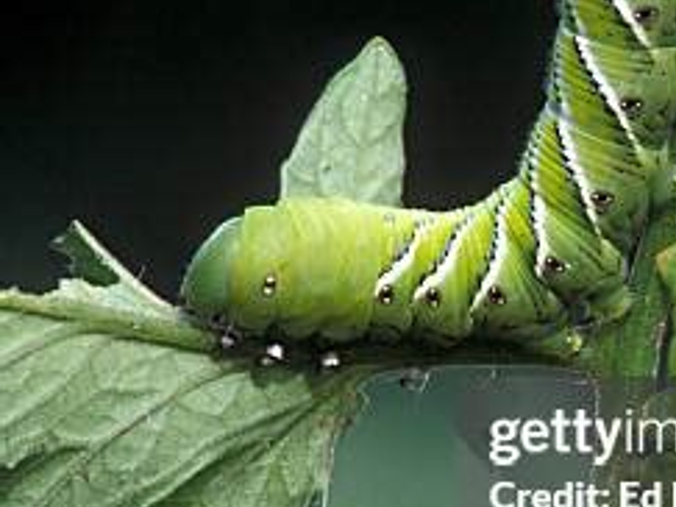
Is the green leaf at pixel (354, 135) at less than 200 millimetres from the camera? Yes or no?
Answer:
No.
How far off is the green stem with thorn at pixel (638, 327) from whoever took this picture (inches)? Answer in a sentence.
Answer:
The camera is separated from the green stem with thorn at pixel (638, 327) by 13.2 inches.
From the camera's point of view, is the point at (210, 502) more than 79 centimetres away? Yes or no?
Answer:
No.
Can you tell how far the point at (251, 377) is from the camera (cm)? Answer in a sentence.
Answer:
In this image, the depth of the point at (251, 377) is roughly 33.6 centimetres.
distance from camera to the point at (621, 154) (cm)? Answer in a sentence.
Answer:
Measured from the camera, the point at (621, 154) is 33.6 centimetres away.
